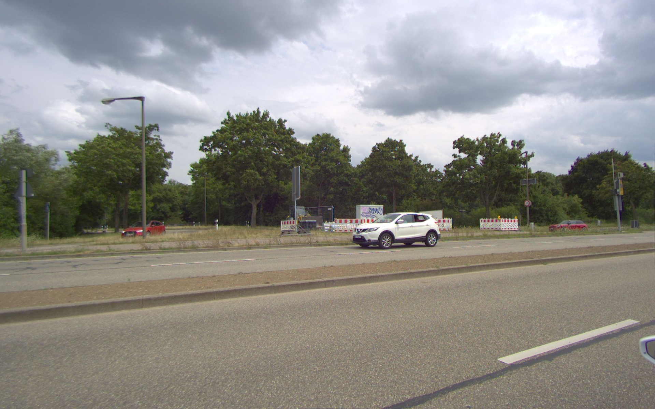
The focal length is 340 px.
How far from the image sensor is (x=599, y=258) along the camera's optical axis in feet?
33.6

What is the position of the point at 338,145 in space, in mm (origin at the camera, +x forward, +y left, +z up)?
(53962, -1358, 9473)

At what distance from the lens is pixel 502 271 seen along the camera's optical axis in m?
7.92

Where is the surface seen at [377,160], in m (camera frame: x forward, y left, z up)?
(44.53, -6.32, 5.97)

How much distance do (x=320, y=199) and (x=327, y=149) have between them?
7.67m

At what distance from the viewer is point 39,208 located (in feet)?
91.2

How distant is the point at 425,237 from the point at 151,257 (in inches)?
444

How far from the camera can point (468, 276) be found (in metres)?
7.32

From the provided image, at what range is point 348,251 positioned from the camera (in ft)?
39.3

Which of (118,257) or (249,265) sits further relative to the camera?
(118,257)

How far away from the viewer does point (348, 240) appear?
56.1ft

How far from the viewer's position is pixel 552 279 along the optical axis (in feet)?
23.5

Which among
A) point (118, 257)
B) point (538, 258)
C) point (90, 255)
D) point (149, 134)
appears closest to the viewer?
point (538, 258)

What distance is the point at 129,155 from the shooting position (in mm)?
28597

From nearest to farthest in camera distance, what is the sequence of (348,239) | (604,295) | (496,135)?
1. (604,295)
2. (348,239)
3. (496,135)

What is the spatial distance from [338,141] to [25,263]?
4458 cm

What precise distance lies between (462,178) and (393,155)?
10.4 meters

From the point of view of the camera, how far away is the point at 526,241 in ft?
56.2

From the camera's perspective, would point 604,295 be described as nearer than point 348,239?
Yes

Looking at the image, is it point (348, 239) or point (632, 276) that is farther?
point (348, 239)

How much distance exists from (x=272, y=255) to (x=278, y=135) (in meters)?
30.8

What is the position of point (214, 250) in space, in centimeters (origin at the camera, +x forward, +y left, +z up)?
(1290, 445, -161)

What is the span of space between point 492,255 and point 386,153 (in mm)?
35345
